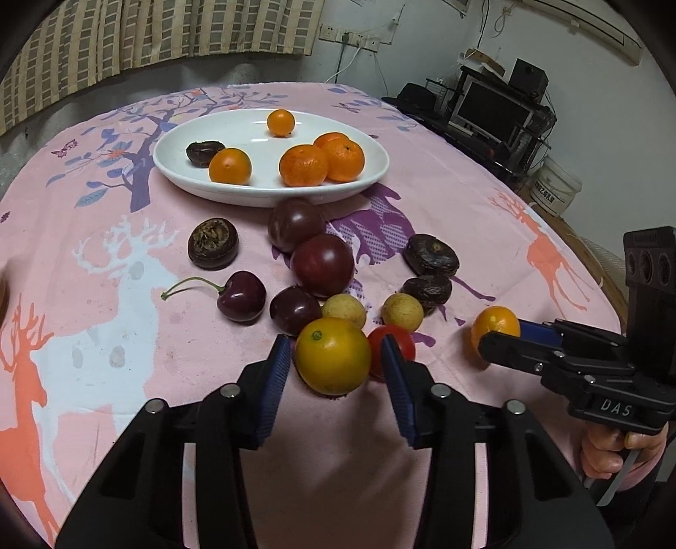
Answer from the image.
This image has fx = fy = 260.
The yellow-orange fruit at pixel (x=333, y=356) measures 3.6 cm across.
